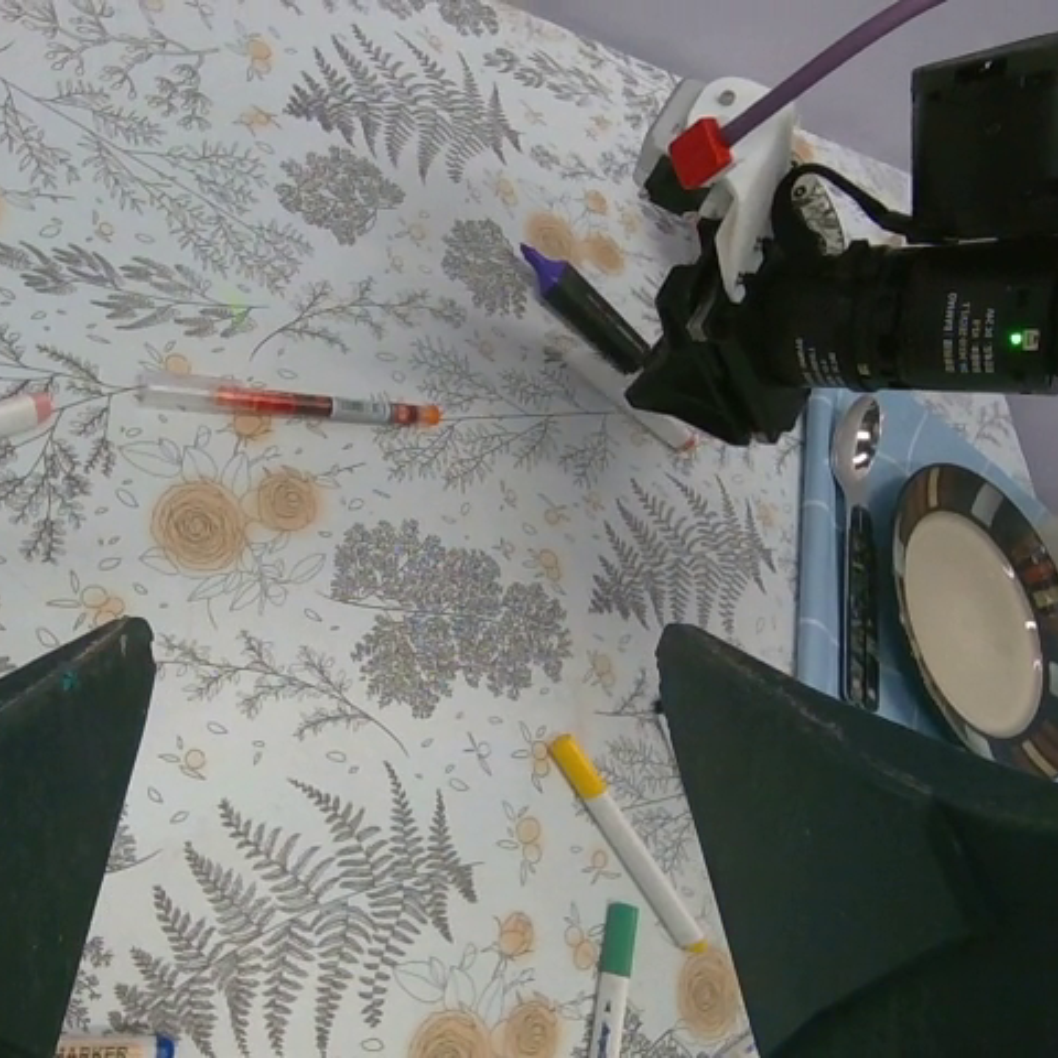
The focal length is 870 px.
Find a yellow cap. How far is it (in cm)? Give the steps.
Position in the image: (569, 754)
Edges: (558, 737), (595, 797)
Apparent size = sqrt((595 - 558)^2 + (797 - 737)^2) = 70 px
True size: about 3.3 cm
Distance = focal length * true size / apparent size = 870 * 3.3 / 70 = 41.0 cm
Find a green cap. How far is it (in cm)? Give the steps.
Position in the image: (618, 948)
Edges: (614, 974), (623, 904)
Apparent size = sqrt((623 - 614)^2 + (974 - 904)^2) = 71 px
True size: about 3.0 cm
Distance = focal length * true size / apparent size = 870 * 3.0 / 71 = 36.8 cm
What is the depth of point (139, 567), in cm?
33.7
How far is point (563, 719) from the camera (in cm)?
41.6
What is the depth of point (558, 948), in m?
0.380
